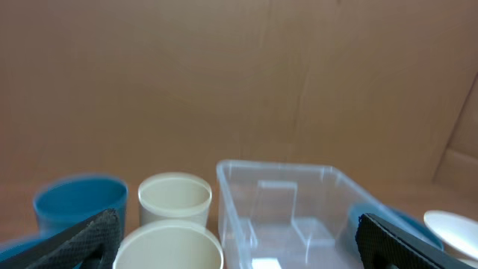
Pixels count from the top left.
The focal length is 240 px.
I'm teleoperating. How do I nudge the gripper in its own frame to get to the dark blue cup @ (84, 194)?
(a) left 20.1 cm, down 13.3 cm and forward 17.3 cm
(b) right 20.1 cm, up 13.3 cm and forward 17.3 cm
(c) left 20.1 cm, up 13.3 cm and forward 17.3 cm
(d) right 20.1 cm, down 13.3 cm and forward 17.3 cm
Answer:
(a)
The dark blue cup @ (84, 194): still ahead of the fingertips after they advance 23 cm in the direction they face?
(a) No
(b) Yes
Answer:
(a)
